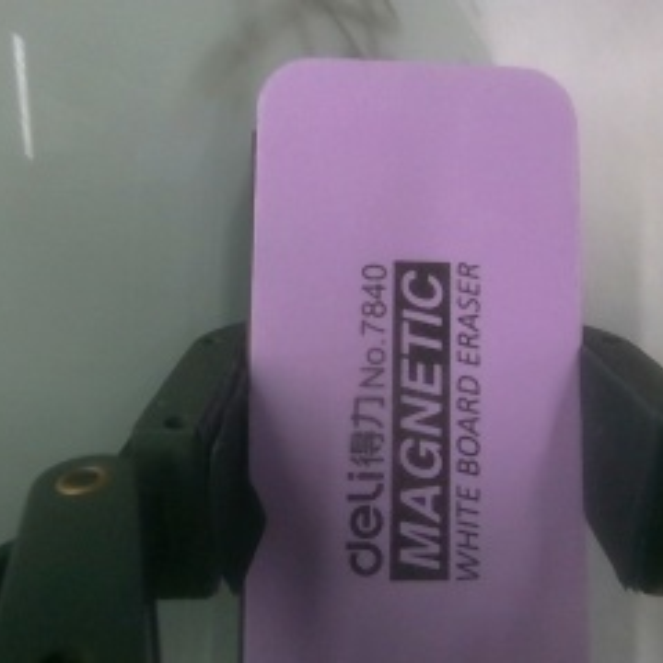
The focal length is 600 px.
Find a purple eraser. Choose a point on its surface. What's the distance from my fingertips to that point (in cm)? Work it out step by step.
Where the fingertips would meet: pixel (399, 371), depth ≈ 11.4 cm
Purple eraser: pixel (418, 564), depth ≈ 7.6 cm
Forward = object depth − fingertip depth = 7.6 − 11.4 = -3.8 cm
Right of the fingertips ≈ -0.1 cm
Down from the fingertips ≈ 2.2 cm
Distance = √(forward² + right² + down²) = √((-3.8)² + (-0.1)² + 2.2²) = 4.4 cm
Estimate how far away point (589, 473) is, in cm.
7.8
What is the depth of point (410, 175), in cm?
8.2
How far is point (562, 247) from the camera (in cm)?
8.2
